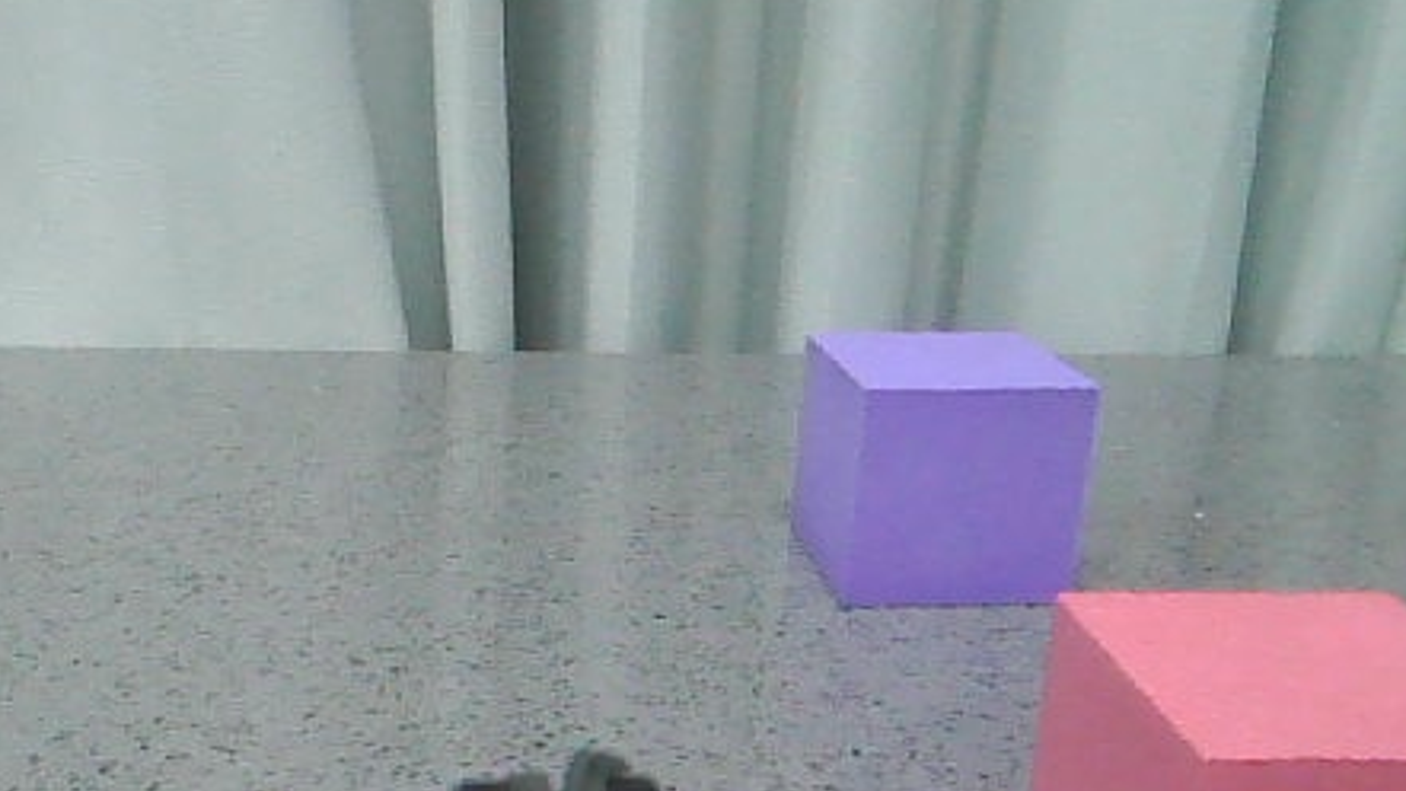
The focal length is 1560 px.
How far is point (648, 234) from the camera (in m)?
0.657
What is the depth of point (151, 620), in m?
0.396
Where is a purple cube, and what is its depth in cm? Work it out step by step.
Pixel: (948, 444)
Endpoints: (798, 468), (1088, 468)
Apparent size = 1088 - 798 = 290 px
True size ≈ 7.9 cm
Depth = focal length · true size / apparent size = 1560 · 7.9 / 290 = 42.5 cm
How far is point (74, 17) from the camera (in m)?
0.605
